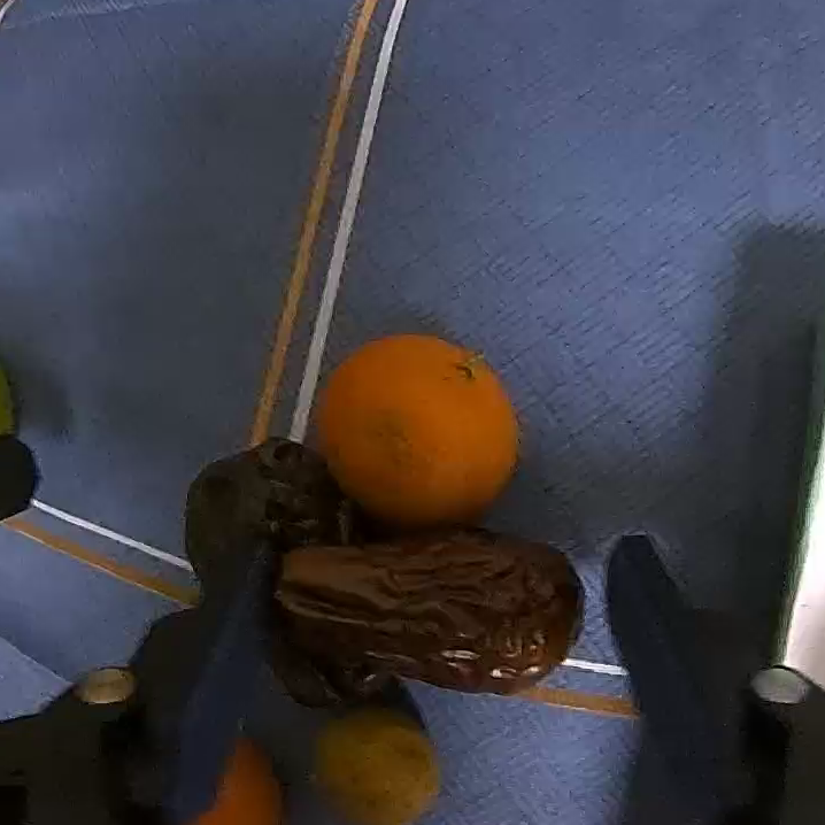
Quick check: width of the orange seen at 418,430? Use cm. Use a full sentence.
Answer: The orange seen at 418,430 has a width of 3.5 centimetres.
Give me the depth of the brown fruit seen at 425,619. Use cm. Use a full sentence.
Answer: Looking through the camera, the brown fruit seen at 425,619 is about 10.6 centimetres away.
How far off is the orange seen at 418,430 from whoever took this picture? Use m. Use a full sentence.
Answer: The distance from the camera to the orange seen at 418,430 is 0.116 metres.
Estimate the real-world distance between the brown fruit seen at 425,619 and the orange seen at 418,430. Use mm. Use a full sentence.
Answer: distance from the brown fruit seen at 425,619 to the orange seen at 418,430 is roughly 31 millimetres
